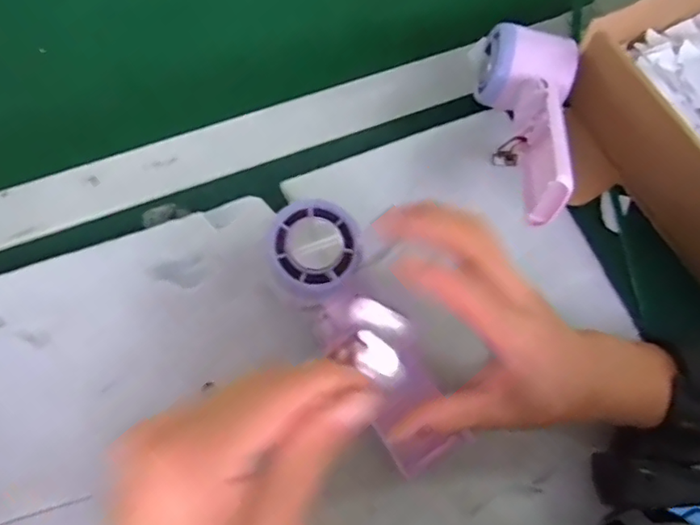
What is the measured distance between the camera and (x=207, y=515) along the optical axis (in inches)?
6.59

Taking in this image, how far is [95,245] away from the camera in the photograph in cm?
36.8

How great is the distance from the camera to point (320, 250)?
0.324 m

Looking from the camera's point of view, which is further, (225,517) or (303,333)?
(303,333)

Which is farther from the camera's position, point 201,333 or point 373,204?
point 373,204

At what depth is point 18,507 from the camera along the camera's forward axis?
1.007 feet

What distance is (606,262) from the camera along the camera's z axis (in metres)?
0.403

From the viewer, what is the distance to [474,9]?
0.633 meters

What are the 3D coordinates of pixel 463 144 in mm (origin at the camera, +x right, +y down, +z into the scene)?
(80, -84, 412)

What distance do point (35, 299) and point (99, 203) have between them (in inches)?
2.99

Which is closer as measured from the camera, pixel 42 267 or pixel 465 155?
pixel 42 267

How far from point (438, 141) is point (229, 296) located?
185 mm

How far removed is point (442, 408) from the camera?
279 millimetres

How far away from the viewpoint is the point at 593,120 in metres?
0.426

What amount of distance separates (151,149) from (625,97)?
324mm

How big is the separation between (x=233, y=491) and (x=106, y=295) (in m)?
0.220

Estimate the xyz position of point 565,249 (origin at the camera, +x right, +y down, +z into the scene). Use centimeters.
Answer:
(14.7, -0.9, 40.2)

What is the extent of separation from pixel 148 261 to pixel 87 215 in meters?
0.056

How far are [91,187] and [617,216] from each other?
36.9 cm

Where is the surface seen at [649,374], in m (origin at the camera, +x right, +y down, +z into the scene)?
(0.157, 0.059, 0.311)

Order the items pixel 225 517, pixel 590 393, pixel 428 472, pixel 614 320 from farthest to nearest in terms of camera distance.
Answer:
pixel 614 320, pixel 428 472, pixel 590 393, pixel 225 517

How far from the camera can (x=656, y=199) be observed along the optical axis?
41.0cm

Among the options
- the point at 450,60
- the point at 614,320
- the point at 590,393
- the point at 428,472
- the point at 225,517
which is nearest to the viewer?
the point at 225,517
